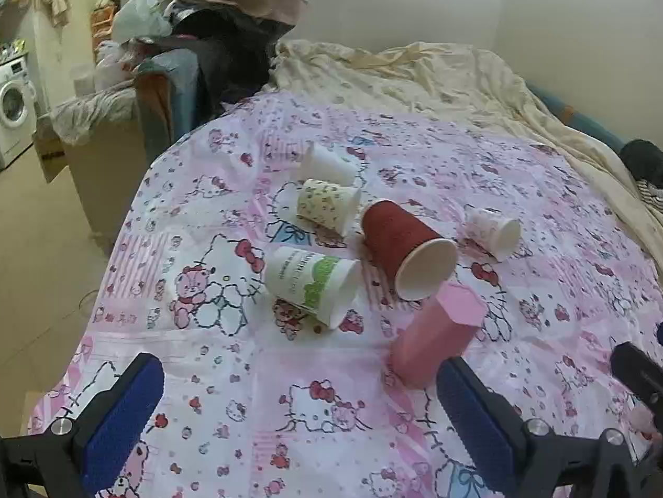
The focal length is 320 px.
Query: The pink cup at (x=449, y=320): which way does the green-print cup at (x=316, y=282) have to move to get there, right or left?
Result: right
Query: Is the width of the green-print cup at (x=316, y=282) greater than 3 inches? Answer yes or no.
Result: no
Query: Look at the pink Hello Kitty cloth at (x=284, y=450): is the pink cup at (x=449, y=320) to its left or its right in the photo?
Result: right
